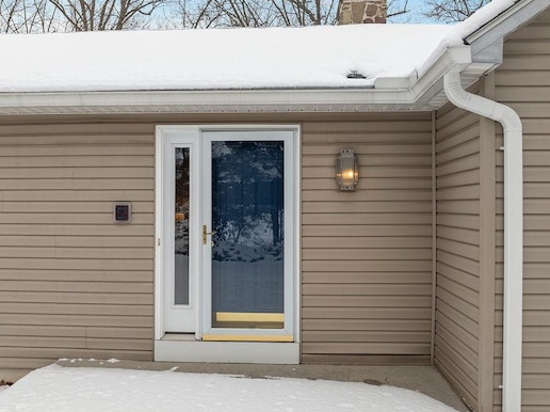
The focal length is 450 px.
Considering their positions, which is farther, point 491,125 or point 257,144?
point 257,144

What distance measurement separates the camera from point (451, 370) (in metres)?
3.35

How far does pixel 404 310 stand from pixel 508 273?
120 cm

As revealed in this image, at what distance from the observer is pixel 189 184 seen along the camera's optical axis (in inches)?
156

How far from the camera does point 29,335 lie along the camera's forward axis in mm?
3888

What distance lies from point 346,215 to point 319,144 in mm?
641

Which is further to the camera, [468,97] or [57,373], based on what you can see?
[57,373]

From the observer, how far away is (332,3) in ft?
34.5

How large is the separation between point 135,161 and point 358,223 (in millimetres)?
1985

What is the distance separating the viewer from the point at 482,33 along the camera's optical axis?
8.12ft

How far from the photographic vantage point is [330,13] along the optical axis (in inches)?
409

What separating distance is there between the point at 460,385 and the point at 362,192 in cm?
162

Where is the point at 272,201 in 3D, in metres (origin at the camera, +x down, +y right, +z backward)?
(-0.04, -0.03, -4.00)

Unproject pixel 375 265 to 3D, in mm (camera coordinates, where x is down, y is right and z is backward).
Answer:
(501, 850, -3805)

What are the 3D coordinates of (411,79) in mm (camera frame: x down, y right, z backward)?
(-906, 982, -3250)

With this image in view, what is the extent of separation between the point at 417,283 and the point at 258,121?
6.30 ft

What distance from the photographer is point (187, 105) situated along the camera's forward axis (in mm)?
3492

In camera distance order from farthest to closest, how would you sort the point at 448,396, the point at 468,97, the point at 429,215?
1. the point at 429,215
2. the point at 448,396
3. the point at 468,97

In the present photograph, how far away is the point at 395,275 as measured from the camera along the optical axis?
3797mm

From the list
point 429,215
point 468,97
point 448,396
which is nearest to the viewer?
point 468,97

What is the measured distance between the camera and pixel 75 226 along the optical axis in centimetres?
388

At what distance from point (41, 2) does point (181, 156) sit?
9.32 metres
